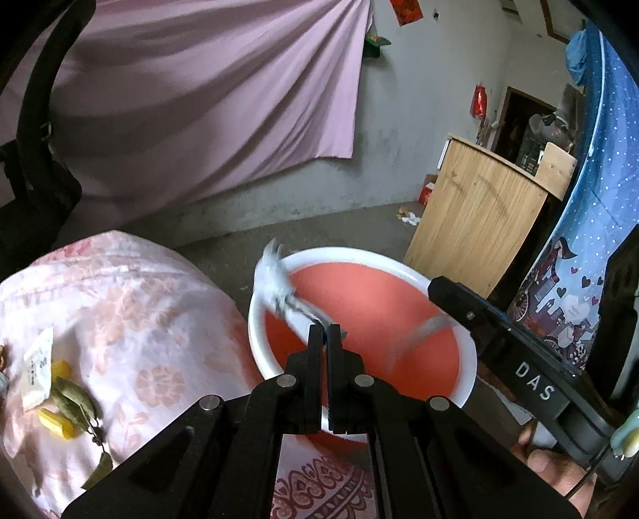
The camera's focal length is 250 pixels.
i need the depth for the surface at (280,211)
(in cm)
131.2 cm
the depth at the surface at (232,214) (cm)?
112.4 cm
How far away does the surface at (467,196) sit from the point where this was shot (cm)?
72.5 cm
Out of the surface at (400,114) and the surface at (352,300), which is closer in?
The surface at (352,300)
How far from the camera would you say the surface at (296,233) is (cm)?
131.9 cm
